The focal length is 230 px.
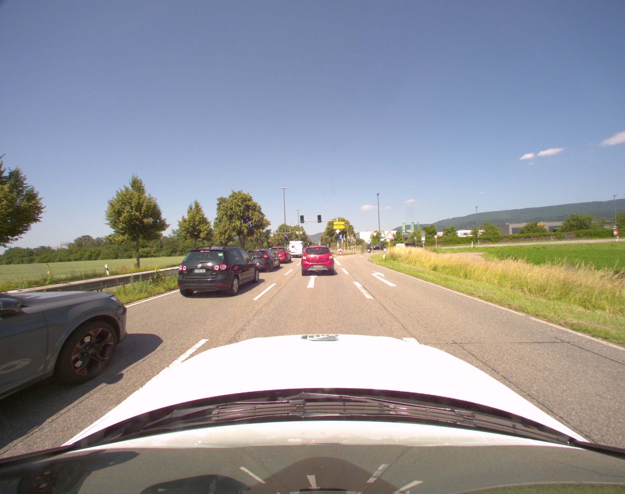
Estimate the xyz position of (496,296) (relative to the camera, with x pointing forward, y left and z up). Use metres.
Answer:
(6.26, -4.82, -1.36)

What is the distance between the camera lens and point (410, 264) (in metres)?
16.2

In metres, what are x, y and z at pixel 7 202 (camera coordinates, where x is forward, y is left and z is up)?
(14.46, 19.15, 2.64)

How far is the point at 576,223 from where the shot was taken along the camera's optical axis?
61.1 meters

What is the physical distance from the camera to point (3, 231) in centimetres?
1469

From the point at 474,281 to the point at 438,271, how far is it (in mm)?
3723

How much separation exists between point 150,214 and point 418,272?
29.2 m

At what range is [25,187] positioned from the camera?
16150mm

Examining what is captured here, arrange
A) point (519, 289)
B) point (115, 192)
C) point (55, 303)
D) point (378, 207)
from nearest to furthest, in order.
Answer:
point (55, 303)
point (519, 289)
point (115, 192)
point (378, 207)

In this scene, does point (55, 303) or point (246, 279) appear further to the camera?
point (246, 279)

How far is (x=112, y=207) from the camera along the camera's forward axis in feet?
82.8

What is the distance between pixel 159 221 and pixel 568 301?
1372 inches

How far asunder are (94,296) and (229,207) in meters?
59.5

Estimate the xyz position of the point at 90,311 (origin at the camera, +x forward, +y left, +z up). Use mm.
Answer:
(2764, 2678, -765)

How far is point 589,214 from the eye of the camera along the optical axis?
2364 inches

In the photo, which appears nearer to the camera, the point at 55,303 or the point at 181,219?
the point at 55,303

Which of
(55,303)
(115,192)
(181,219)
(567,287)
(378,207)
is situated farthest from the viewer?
(378,207)

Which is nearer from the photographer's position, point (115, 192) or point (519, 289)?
point (519, 289)

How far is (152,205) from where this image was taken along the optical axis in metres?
27.1

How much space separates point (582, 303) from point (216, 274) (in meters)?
9.95

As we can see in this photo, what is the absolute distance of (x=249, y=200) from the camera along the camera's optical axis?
60118mm

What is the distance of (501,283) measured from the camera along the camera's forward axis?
337 inches

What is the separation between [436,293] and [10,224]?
2443cm
